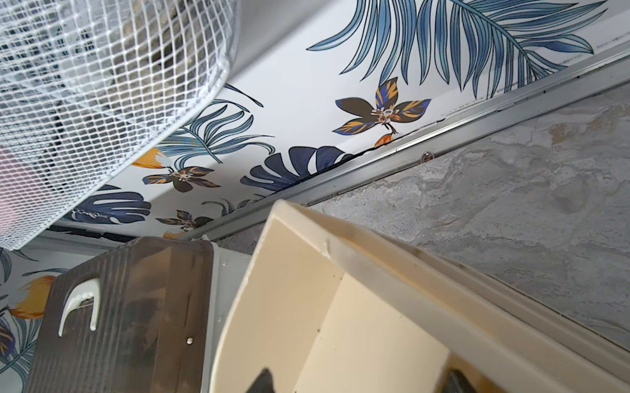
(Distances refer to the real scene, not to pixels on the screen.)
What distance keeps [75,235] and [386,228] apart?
67.4cm

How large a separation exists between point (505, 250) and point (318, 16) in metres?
0.28

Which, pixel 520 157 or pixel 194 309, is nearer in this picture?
pixel 520 157

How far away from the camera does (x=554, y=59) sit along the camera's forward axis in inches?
13.74

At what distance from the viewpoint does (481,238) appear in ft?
1.17

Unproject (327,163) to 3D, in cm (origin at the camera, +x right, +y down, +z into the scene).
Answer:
(2.2, -5.0, 56.3)

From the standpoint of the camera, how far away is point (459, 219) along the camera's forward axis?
37.7 cm

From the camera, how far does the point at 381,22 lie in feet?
1.08

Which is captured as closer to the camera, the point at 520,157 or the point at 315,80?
the point at 520,157

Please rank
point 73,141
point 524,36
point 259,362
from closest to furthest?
point 259,362, point 73,141, point 524,36

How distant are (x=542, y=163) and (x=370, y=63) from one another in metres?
0.20

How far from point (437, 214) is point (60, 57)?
1.148 ft

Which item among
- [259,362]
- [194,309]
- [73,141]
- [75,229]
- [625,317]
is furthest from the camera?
[75,229]

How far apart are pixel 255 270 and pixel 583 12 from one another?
0.37 m

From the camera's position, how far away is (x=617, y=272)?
10.52 inches

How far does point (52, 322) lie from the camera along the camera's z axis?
1.788 ft

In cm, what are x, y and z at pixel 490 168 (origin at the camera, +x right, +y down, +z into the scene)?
(19.5, -3.0, 36.7)

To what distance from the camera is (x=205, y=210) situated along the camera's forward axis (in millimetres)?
733

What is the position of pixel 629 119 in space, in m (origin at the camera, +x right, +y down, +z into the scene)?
(0.288, -0.066, 0.285)

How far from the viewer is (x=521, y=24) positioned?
32.2 cm

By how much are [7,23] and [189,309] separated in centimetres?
32.6

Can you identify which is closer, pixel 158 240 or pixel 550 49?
pixel 550 49

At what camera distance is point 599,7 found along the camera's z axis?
299 millimetres
